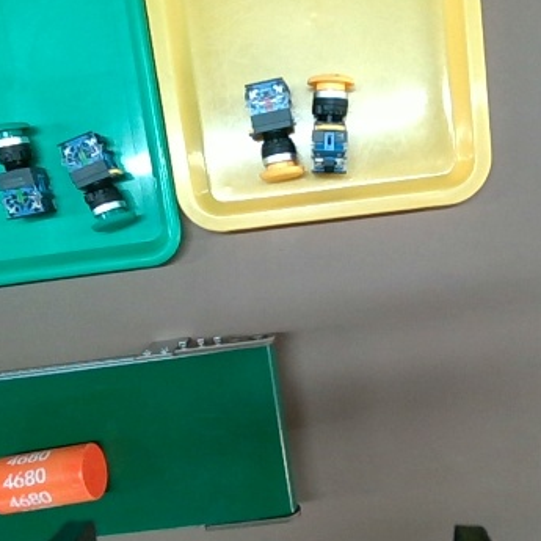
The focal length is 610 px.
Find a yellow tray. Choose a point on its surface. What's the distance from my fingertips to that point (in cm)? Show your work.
Where the fingertips would meet: pixel (280, 540), depth ≈ 16.4 cm
Yellow tray: pixel (384, 11), depth ≈ 50.6 cm
Ahead = object depth − fingertip depth = 50.6 − 16.4 = 34.2 cm
Right of the fingertips ≈ 6.5 cm
Down from the fingertips ≈ -31.8 cm
Total distance = √(ahead² + right² + down²) = √(34.2² + 6.5² + (-31.8)²) = 47.2 cm
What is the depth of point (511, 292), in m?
0.547
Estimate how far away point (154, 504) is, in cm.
51.6
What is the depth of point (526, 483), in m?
0.580
